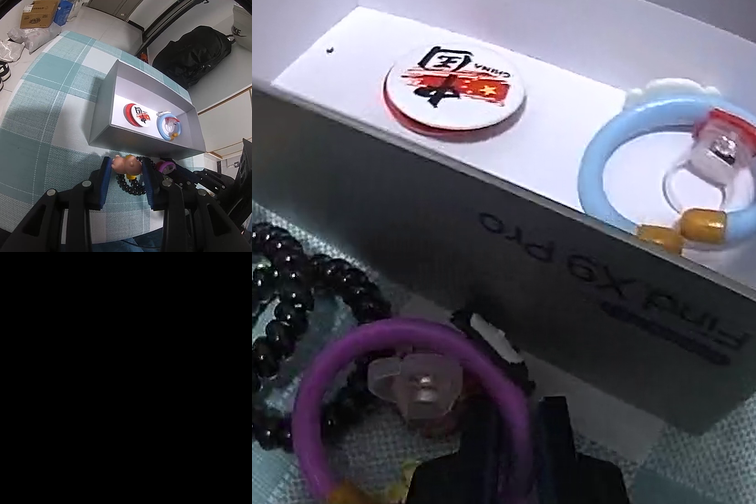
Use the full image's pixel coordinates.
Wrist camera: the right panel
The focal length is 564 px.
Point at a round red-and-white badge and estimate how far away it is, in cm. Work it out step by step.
Pixel: (455, 83)
Endpoints: (383, 90), (522, 90)
Span in the image = 522 − 383 = 139 px
Actual span ≈ 4.2 cm
Depth = focal length × actual span ÷ span in the image = 564 × 4.2 ÷ 139 = 17.0 cm
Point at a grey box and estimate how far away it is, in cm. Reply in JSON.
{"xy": [686, 330], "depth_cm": 8.7}
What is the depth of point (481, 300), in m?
0.122
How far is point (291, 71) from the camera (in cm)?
18.7
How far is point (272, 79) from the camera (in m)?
0.183
